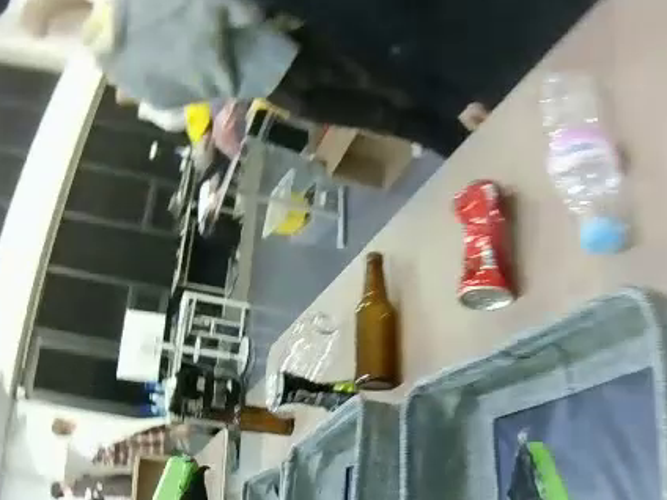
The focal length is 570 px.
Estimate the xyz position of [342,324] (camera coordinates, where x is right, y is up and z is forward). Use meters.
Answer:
(0.014, -0.124, 0.948)

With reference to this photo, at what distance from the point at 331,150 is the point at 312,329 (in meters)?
1.886

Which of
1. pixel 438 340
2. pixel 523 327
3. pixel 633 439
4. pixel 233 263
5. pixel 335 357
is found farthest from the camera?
pixel 233 263

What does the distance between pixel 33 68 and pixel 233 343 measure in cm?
315.0

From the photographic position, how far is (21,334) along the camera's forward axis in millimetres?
4454

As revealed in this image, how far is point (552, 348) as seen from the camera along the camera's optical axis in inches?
15.32

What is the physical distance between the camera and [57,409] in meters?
4.988

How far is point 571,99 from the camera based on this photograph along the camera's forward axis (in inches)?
17.82

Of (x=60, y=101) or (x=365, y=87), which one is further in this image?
(x=60, y=101)

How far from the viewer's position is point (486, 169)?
62.7 cm

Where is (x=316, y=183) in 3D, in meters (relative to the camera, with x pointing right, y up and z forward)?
(-0.115, 0.465, 3.946)

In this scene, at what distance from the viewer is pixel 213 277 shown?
5.190 meters

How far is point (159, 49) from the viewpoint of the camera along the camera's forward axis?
4.405 ft

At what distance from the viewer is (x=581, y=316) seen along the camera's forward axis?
33.6cm

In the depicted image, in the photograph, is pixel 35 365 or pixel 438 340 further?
pixel 35 365

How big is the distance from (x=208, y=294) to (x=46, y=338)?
5.299 ft

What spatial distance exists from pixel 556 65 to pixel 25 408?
5624mm

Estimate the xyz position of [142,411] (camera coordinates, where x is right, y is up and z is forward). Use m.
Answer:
(-1.898, -1.560, 5.260)

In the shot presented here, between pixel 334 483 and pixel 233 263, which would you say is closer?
pixel 334 483

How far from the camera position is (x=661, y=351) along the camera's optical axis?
0.269 metres

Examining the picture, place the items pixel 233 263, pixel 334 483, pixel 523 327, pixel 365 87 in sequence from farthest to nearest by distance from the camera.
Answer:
pixel 233 263 > pixel 365 87 > pixel 334 483 > pixel 523 327

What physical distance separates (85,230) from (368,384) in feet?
15.561

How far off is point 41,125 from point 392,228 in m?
4.614
